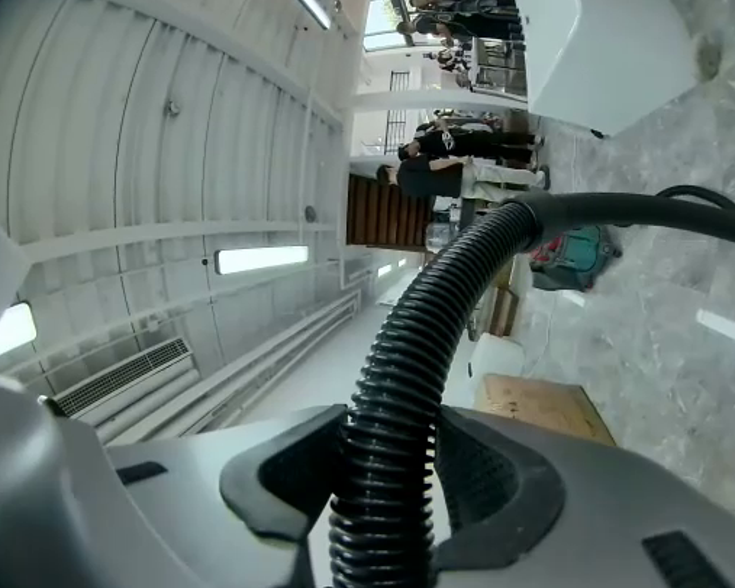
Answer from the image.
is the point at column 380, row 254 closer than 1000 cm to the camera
Yes.
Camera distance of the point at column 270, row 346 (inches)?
The camera is 84.4 in from the point at column 270, row 346.
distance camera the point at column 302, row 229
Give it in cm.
The depth is 254.4 cm.
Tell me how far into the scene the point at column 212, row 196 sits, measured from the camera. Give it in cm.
The point at column 212, row 196 sits about 162.3 cm away.
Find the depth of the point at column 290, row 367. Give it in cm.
It's about 260.1 cm away.
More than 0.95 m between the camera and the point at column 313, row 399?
Yes.
